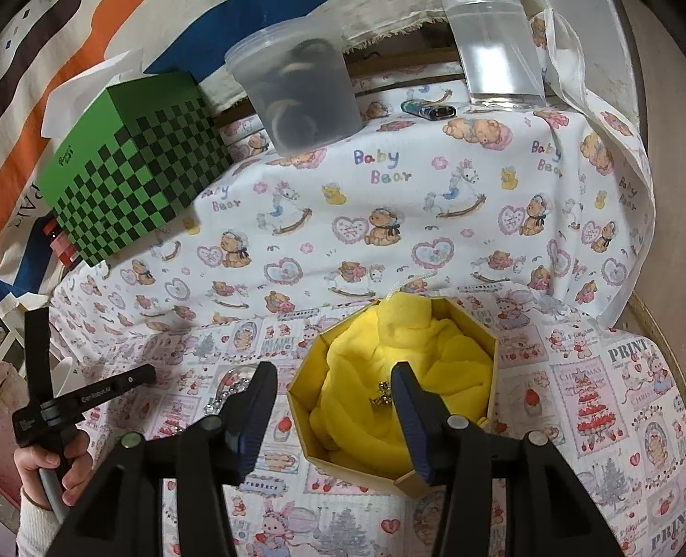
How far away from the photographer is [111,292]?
0.290 meters

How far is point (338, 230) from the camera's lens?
22.3cm

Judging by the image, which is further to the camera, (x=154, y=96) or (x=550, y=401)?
(x=154, y=96)

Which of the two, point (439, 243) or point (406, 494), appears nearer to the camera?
point (406, 494)

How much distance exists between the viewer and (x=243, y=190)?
204 millimetres

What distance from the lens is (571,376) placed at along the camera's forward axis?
14.5 cm

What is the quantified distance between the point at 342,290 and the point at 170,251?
17.5cm

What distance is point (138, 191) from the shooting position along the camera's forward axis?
0.586 feet

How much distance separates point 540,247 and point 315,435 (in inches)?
9.22

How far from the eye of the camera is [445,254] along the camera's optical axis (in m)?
0.228

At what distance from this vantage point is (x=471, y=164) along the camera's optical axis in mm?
170

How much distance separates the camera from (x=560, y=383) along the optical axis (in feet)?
0.471

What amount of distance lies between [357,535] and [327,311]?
0.634 feet

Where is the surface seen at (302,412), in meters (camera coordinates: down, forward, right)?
(0.081, 0.157, -0.024)

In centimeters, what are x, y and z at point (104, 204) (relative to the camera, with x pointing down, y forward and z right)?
(-7.2, 18.3, -21.5)

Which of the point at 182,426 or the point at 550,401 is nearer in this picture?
the point at 550,401

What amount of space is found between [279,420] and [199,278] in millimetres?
165
